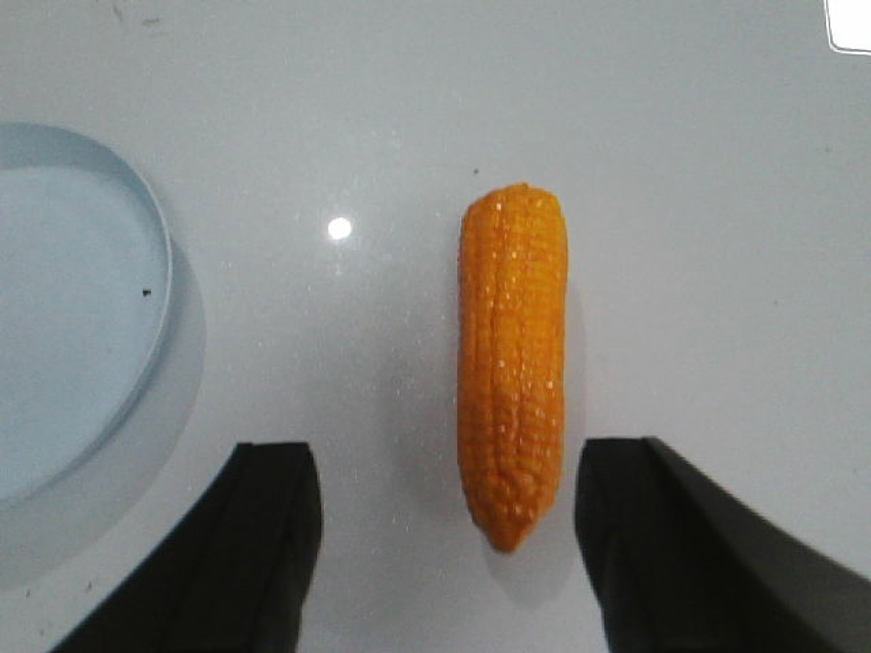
How far does the corn extend at its longest, in millimeters? Format: JSON
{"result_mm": 137}
Is the corn or is the plate the farther one from the camera? Format: JSON
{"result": "plate"}
Judging by the image, how wide do you think the corn is, in millimeters? Format: JSON
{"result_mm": 37}
Measure the straight-line distance from the corn at pixel (512, 241) to the plate at pixel (86, 255). Measure in millimeters. Format: JSON
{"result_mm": 196}
